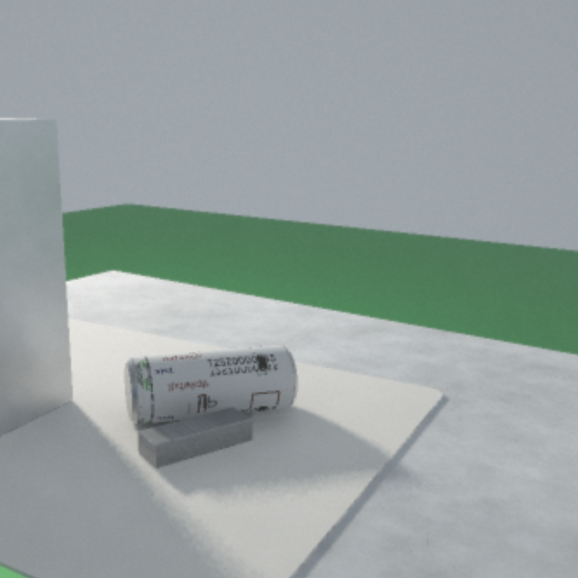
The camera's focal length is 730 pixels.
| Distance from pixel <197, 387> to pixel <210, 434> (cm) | 5 |
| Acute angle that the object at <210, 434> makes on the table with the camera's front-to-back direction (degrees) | 51 |
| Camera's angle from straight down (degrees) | 76 |
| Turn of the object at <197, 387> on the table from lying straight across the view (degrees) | 20 |
